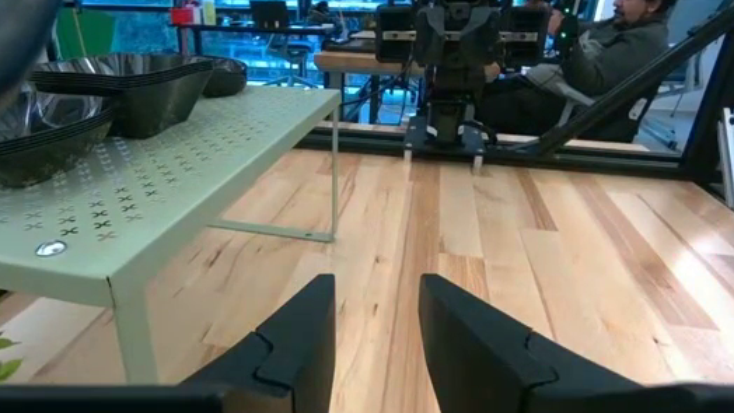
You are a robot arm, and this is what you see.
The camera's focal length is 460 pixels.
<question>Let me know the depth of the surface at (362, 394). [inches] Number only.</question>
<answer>11.3</answer>
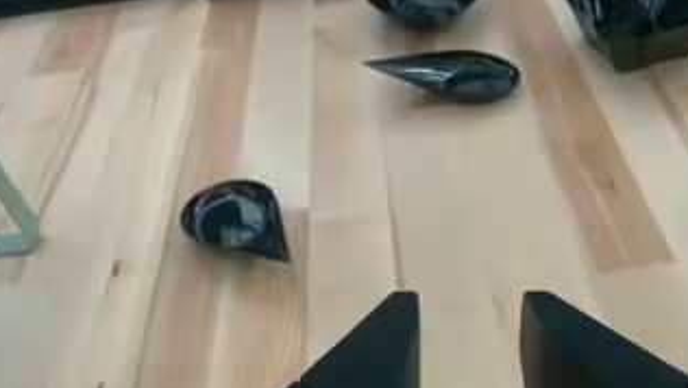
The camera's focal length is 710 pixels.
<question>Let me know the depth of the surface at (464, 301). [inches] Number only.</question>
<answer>12.8</answer>
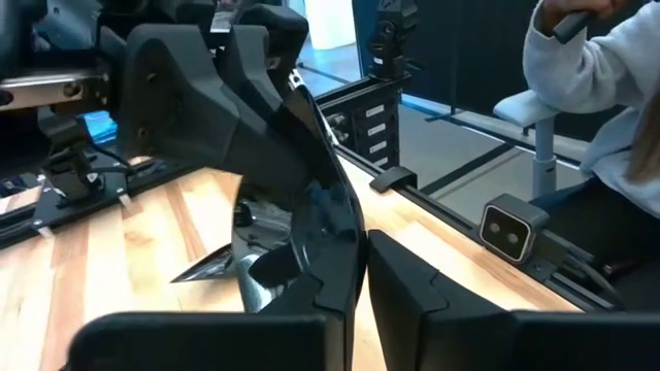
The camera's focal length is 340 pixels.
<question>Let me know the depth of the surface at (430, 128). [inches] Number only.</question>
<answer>93.9</answer>
